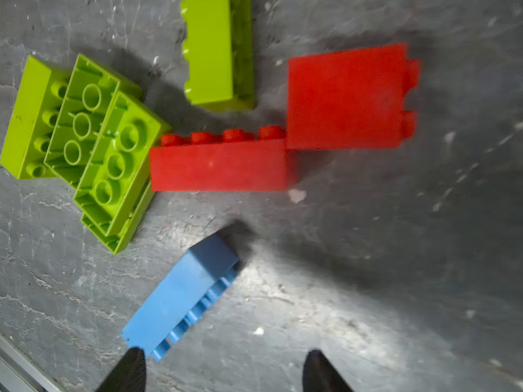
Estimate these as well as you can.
The blue lego at (x=204, y=272), compared to the green lego at (x=43, y=84), appears on the right side in the image.
Toward the blue lego at (x=204, y=272), the green lego at (x=43, y=84) must move in the image in this vertical direction: down.
